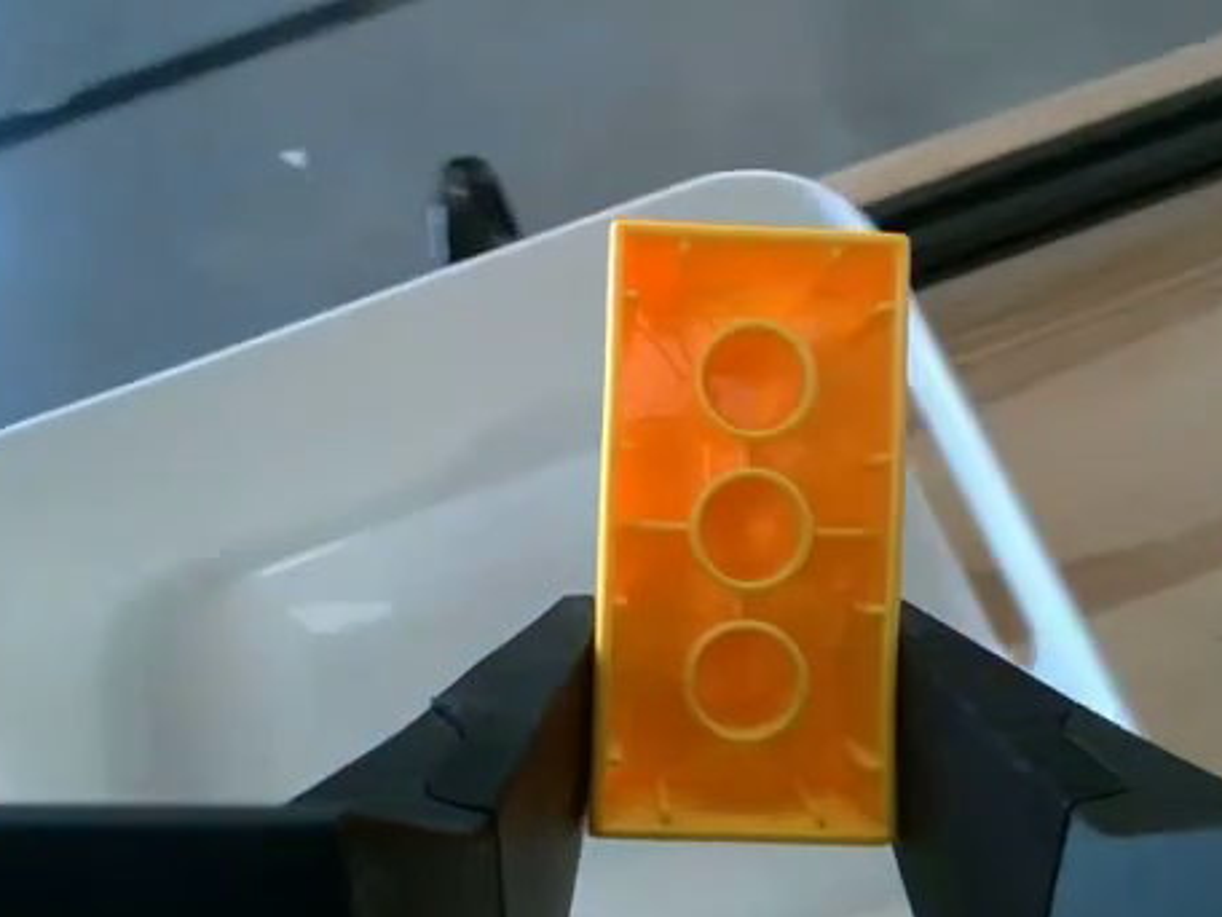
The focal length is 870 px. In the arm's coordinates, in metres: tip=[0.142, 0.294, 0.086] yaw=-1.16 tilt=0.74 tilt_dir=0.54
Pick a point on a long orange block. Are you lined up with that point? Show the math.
Long orange block: pixel (749, 596)
Spot straight below the gripper: (735, 642)
Offset right in the picture ~ 0.003 m
Offset up in the picture ~ -0.001 m
Picture right, in the arm's axes = (cos(yaw), sin(yaw)) = (cos(-1.16), sin(-1.16)) = (0.399, -0.917)
Picture up, in the arm's axes = (-sin(yaw), cos(yaw)) = (0.917, 0.399)
Move = offset right * picture right + offset up * picture up = 0.003 * (0.399, -0.917) + (-0.001) * (0.917, 0.399) = (0.000, -0.003) m
New position = tip + move = (0.142, 0.294) + (0.000, -0.003) = (0.142, 0.291) m
Distance to move = sqrt(0.000**2 + (-0.003)**2) = 0.003 m
Lined up (within 0.02 m)? 0.003 < 0.02, so yes
